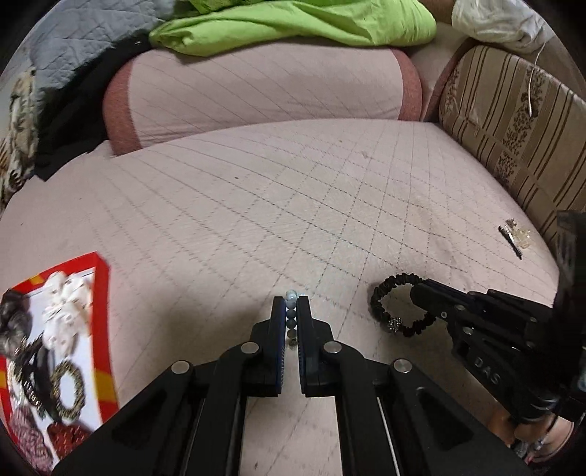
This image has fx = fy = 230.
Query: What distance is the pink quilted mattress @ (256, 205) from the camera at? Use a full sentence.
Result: The depth at the pink quilted mattress @ (256, 205) is 25.1 centimetres.
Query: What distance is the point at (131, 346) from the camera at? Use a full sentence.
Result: The depth at the point at (131, 346) is 14.8 centimetres.
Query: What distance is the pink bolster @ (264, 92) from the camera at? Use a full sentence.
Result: The depth at the pink bolster @ (264, 92) is 37.0 centimetres.
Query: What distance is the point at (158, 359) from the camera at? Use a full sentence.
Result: The depth at the point at (158, 359) is 14.7 centimetres.
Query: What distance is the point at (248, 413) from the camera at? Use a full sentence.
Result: The depth at the point at (248, 413) is 13.0 centimetres.
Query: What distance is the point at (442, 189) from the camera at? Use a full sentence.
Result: The depth at the point at (442, 189) is 29.0 centimetres.
